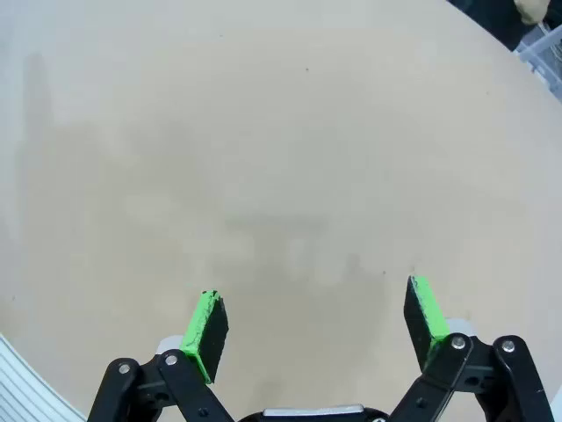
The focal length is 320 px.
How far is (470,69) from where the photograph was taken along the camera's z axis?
27.5 centimetres

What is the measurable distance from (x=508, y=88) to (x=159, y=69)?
0.377 meters

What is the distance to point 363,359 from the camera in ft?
0.800

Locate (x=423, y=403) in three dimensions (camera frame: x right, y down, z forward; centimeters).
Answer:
(3.6, 4.6, 6.5)

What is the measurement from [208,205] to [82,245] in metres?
0.119

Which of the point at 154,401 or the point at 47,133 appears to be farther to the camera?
the point at 47,133

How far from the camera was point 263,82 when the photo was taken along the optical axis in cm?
25.6

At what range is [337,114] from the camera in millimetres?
258

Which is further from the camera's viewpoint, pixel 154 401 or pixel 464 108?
pixel 464 108

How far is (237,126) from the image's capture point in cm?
25.1

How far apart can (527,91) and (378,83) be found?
21.6 cm

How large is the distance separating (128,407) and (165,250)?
175mm

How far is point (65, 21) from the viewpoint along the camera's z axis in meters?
0.248

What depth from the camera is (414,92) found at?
0.872 ft

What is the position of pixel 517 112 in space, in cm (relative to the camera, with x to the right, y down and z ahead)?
(27.1, -12.2, 27.7)

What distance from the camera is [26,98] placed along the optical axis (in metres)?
0.239

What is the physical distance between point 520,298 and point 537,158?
16.0 cm

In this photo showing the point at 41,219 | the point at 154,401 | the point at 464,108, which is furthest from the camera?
the point at 464,108

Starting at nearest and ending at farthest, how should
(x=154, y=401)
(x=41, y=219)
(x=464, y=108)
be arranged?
(x=154, y=401)
(x=41, y=219)
(x=464, y=108)

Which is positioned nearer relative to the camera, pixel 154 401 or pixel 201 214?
pixel 154 401

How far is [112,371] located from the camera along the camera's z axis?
0.082 meters

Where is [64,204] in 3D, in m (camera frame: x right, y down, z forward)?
(-0.194, -0.012, 0.236)

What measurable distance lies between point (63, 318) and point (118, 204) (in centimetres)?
12.0
